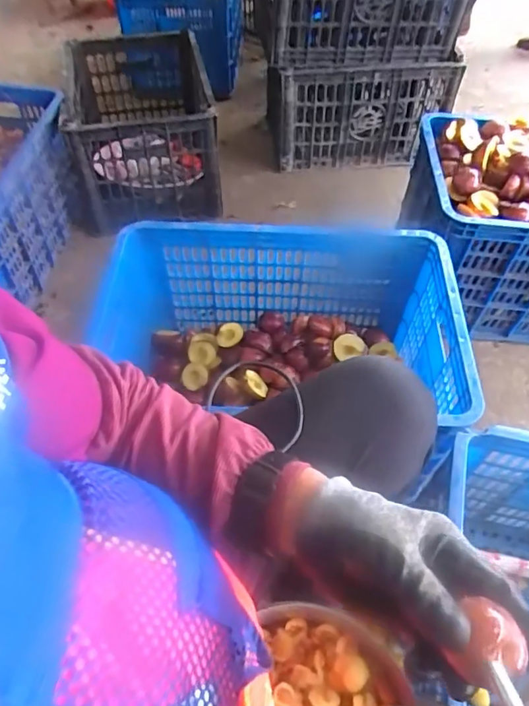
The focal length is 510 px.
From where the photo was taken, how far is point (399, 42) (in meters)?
1.344

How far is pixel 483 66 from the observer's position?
213.2 cm

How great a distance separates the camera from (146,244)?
0.876 m

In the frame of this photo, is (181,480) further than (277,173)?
No

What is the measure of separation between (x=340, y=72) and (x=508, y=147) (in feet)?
1.858

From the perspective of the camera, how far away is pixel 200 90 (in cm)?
152.1

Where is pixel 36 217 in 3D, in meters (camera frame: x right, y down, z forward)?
(-0.484, -0.288, 1.074)

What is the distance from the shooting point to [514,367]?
108.7 centimetres

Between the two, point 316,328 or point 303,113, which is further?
point 303,113

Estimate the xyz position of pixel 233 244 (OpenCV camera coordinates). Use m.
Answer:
(-0.054, -0.186, 0.865)

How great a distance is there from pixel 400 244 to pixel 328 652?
0.610 meters

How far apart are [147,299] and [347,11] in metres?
0.914

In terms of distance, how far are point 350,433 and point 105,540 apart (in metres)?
0.331

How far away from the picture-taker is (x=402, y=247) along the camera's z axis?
850mm

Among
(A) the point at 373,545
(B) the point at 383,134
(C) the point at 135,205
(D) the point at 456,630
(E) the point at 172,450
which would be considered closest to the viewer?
(D) the point at 456,630

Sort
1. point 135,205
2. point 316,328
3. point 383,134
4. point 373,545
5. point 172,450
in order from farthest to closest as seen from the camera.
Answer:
point 383,134, point 135,205, point 316,328, point 172,450, point 373,545

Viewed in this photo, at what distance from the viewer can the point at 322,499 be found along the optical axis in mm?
336

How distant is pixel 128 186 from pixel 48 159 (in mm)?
203

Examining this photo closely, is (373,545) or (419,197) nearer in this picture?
(373,545)

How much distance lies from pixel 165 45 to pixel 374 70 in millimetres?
591

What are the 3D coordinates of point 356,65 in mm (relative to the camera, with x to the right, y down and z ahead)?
(236, -737, 1298)

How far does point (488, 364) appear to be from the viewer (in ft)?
3.605

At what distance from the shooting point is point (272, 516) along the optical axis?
34.7 centimetres
